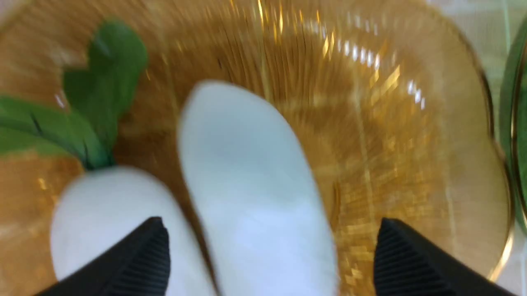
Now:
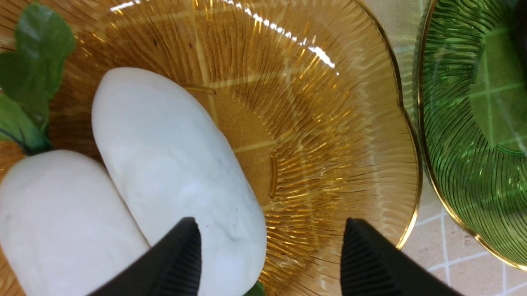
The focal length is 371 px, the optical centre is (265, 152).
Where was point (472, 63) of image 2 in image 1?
out of view
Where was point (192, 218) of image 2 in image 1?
on the gripper
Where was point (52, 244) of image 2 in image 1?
hidden
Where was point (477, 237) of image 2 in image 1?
out of view
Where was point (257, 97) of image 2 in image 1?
[324, 122]
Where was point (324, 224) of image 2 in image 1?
hidden
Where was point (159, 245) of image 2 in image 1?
on the gripper
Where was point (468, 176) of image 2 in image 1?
out of view
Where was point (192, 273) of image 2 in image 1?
on the gripper
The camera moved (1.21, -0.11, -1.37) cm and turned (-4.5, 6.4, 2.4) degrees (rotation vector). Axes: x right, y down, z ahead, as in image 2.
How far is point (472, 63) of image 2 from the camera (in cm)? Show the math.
In image 1: out of view, so can't triangulate
Depth ~ 25.2 cm
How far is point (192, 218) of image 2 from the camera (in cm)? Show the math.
In image 1: it moves with the camera, so can't triangulate
Depth ~ 11.4 cm
